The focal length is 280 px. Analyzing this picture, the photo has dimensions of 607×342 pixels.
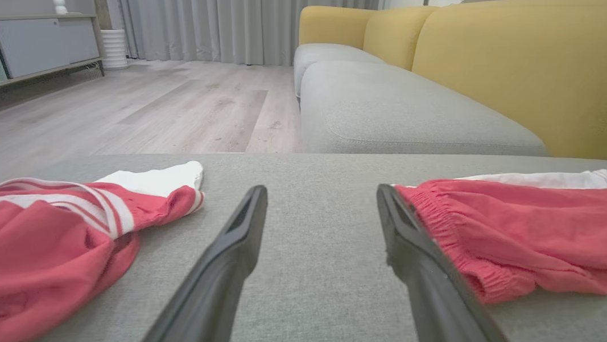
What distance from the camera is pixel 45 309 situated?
148 mm

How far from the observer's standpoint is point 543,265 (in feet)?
0.599

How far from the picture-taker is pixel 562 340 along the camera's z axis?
6.32 inches

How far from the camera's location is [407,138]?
58.5 centimetres

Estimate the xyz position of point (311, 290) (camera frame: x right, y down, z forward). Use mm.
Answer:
(6, 83, 193)

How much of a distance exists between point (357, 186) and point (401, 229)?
0.767 ft

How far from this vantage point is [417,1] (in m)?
2.153

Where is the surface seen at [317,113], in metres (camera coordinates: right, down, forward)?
(0.039, -0.156, 0.757)

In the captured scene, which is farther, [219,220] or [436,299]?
[219,220]

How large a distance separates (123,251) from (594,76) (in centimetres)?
89.5

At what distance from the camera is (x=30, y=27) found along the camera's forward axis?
5.645 ft

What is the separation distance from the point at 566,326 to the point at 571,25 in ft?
2.630

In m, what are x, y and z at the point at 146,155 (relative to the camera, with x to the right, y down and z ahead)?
(-0.225, -0.022, 0.410)

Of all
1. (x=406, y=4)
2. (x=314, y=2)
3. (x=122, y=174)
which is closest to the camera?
(x=122, y=174)

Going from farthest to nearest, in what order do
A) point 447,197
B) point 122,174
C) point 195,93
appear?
point 195,93, point 122,174, point 447,197

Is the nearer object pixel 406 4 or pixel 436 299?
pixel 436 299

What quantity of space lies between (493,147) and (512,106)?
31.8 centimetres

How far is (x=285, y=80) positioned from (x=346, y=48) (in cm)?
76.9

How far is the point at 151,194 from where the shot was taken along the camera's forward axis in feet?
0.881

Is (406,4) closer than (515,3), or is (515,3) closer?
(515,3)

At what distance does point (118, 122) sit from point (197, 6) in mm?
2332

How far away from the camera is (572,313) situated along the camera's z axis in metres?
0.174

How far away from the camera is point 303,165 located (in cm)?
37.2
